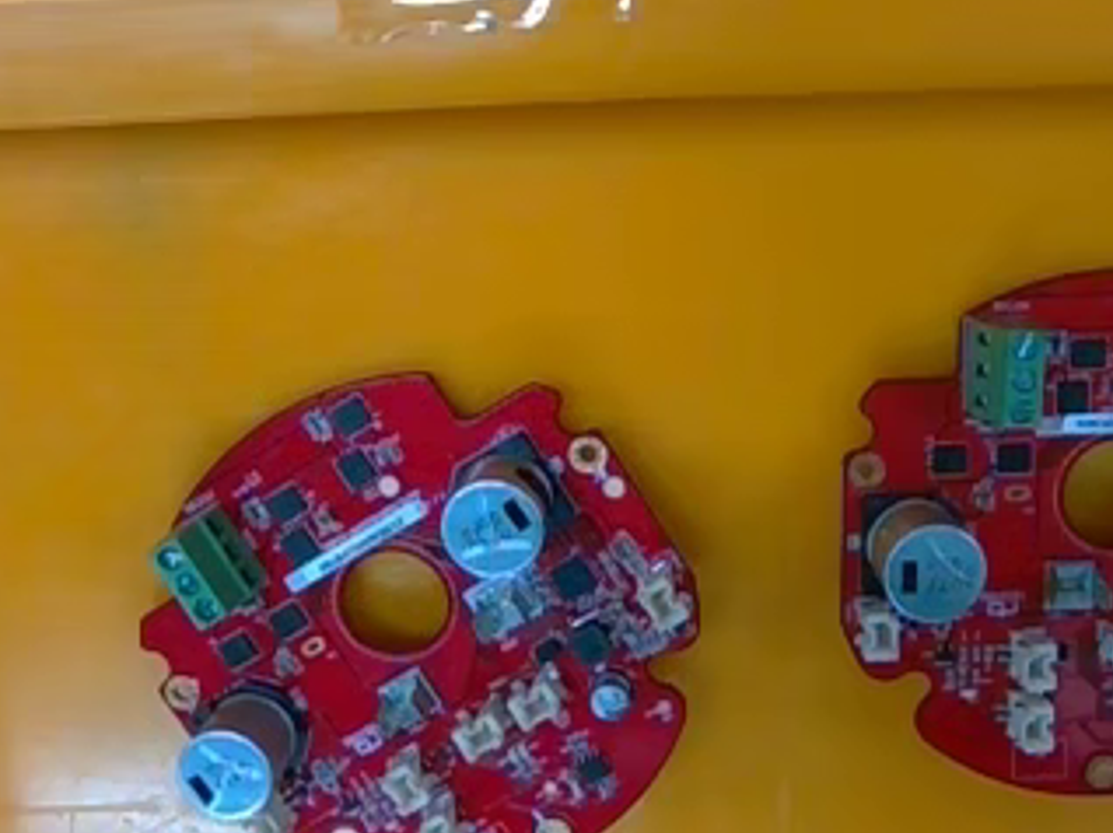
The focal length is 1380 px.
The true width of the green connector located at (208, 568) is 1.4 cm.
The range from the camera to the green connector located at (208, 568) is 22.1 cm.
